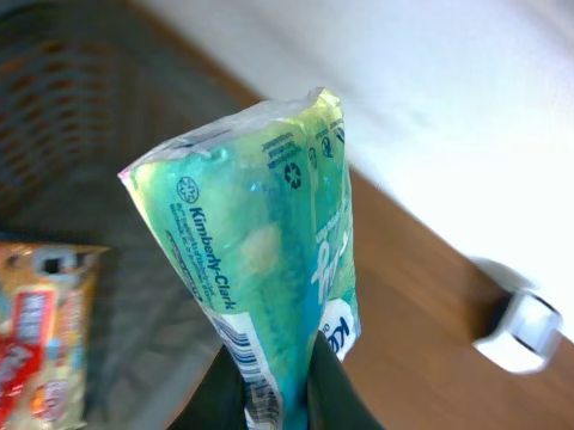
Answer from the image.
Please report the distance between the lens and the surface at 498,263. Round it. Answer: approximately 73 cm
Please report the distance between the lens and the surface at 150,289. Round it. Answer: approximately 49 cm
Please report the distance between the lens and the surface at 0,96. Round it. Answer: approximately 34 cm
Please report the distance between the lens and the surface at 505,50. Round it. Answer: approximately 46 cm
